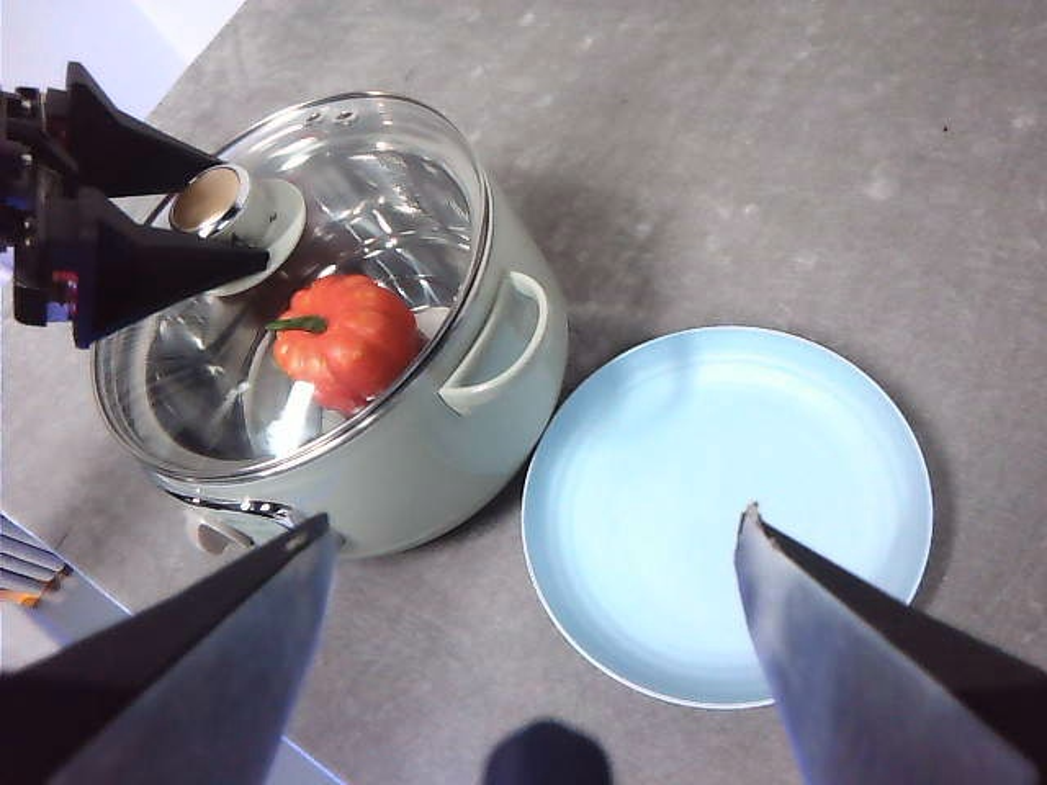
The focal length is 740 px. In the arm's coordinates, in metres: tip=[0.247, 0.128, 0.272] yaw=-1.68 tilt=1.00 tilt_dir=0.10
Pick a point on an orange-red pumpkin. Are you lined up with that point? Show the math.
Orange-red pumpkin: pixel (342, 340)
Where the gripper would land, going straight down: (704, 752)
Offset right in the image ≈ -0.158 m
Offset up in the image ≈ 0.194 m
Image right, in the arm's axes = (cos(yaw), sin(yaw)) = (cos(-1.68), sin(-1.68)) = (-0.109, -0.994)
Image up, in the arm's axes = (-sin(yaw), cos(yaw)) = (0.994, -0.109)
Move = offset right × image right + offset up × image up = -0.158 × (-0.109, -0.994) + 0.194 × (0.994, -0.109) = (0.210, 0.136) m
Target = tip + move = (0.247, 0.128) + (0.210, 0.136) = (0.457, 0.264) m
Length of the move = √(0.210² + 0.136²) = 0.250 m
Lined up (within 0.02 m)? 0.250 ≥ 0.02, so no
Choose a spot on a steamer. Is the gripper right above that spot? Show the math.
Steamer: pixel (493, 411)
Where the gripper would land, going straight down: (704, 752)
Offset right in the image ≈ -0.076 m
Offset up in the image ≈ 0.146 m
Image right, in the arm's axes = (cos(yaw), sin(yaw)) = (cos(-1.68), sin(-1.68)) = (-0.109, -0.994)
Image up, in the arm's axes = (-sin(yaw), cos(yaw)) = (0.994, -0.109)
Move = offset right × image right + offset up × image up = -0.076 × (-0.109, -0.994) + 0.146 × (0.994, -0.109) = (0.153, 0.060) m
Target = tip + move = (0.247, 0.128) + (0.153, 0.060) = (0.400, 0.188) m
Length of the move = √(0.153² + 0.060²) = 0.164 m
Lined up (within 0.02 m)? 0.164 ≥ 0.02, so no
